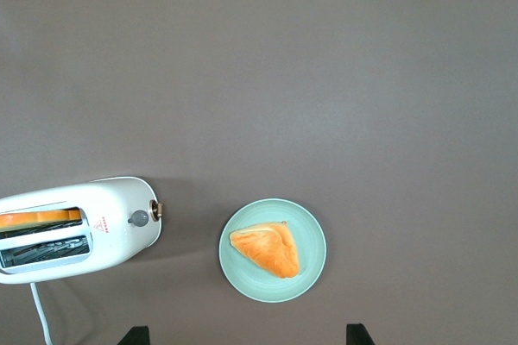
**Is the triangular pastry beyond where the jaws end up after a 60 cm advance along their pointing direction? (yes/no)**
no

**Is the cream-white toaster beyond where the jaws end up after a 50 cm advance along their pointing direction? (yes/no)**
no

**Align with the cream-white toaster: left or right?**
left

